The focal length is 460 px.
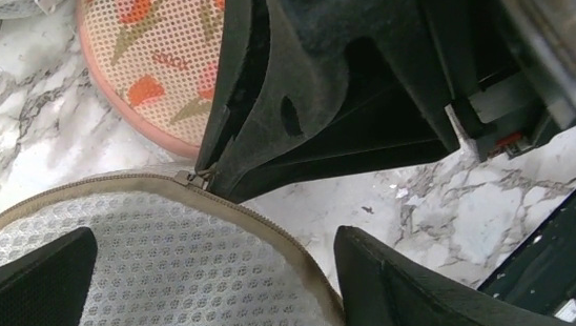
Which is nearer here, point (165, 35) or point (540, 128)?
point (540, 128)

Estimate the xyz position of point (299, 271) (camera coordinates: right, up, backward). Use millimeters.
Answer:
(3, -34, -141)

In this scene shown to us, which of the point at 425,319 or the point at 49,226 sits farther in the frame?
the point at 49,226

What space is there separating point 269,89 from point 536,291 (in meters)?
0.312

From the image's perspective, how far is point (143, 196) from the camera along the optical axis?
0.462 ft

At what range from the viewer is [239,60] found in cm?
10.6

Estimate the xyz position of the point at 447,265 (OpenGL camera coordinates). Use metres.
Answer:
(0.109, -0.071, -0.325)

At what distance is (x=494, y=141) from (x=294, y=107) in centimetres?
4.6

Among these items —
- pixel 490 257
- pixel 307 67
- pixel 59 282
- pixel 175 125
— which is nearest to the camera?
pixel 307 67

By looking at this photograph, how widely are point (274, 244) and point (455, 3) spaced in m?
0.100

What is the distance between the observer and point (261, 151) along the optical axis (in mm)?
108

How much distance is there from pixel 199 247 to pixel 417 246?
218 mm

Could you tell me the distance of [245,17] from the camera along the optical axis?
9.4 cm

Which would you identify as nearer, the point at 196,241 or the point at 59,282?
the point at 59,282

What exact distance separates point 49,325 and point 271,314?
0.065 meters

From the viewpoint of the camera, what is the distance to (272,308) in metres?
0.141

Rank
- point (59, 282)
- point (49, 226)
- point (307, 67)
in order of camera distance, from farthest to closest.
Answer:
point (49, 226) > point (59, 282) > point (307, 67)

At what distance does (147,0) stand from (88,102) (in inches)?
3.35

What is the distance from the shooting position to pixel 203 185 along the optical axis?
14.7cm

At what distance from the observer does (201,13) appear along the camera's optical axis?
0.262m

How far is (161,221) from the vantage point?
5.54 inches

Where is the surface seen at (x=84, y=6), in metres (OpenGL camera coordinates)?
(-0.121, 0.093, -0.261)

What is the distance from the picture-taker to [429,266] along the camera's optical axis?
324mm
